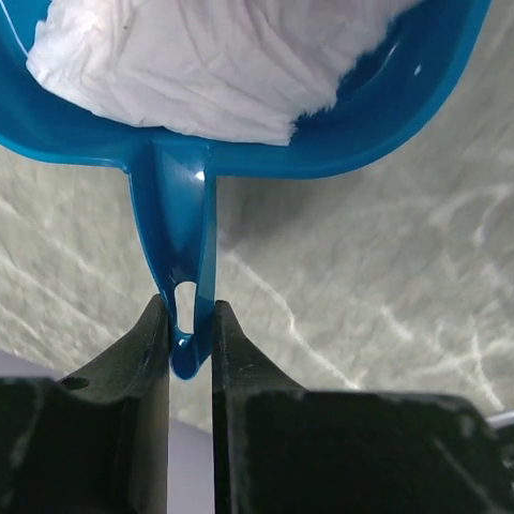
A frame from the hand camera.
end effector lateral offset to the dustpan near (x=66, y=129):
3 centimetres to the left
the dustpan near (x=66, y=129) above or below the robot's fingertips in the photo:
above
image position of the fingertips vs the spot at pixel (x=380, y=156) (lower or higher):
lower
